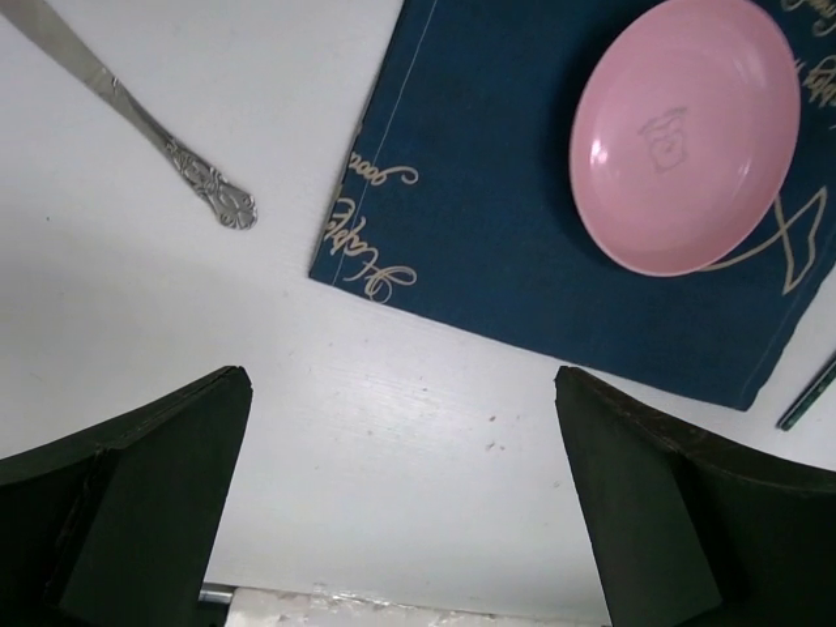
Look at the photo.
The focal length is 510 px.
<question>Report the distance the plate seen at <686, 127> lies ahead of the fingertips along the gripper's heading. Roughly is fine. Use a full sentence.</question>
<answer>The approach-axis offset between the TCP and the plate seen at <686, 127> is 283 mm.</answer>
<question>Estimate the distance from the camera to the knife seen at <39, 22>. Roughly is fine. Use a full sentence.</question>
<answer>From the viewpoint of this photo, the knife seen at <39, 22> is 276 mm away.</answer>
<question>Determine the axial distance between the fingertips and the placemat seen at <453, 227>. Roughly is fine. Use a full sentence.</question>
<answer>The approach depth from the fingertips to the placemat seen at <453, 227> is about 207 mm.</answer>
<question>Looking at the image, is the placemat seen at <453, 227> situated on the gripper's left or right? Use a full sentence.</question>
<answer>With the gripper as reference, the placemat seen at <453, 227> sits to the right.</answer>
<question>left or right of the gripper, the knife seen at <39, 22>? Use a full sentence.</question>
<answer>To line up with the knife seen at <39, 22>, the gripper must shift left.</answer>
<question>Tell me the sideways offset of the plate seen at <686, 127> relative to the end effector. Roughly is fine. Use a full sentence.</question>
<answer>The sideways correction needed to align the end effector with the plate seen at <686, 127> is 213 mm right.</answer>
